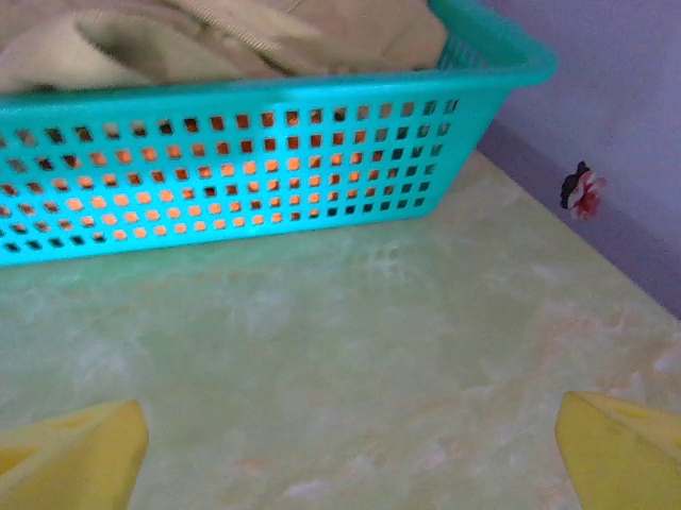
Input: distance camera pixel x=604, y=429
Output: around 7.7 cm
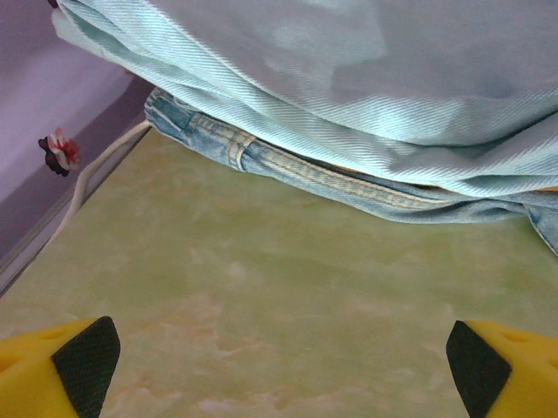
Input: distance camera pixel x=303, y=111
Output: around 17.7 cm
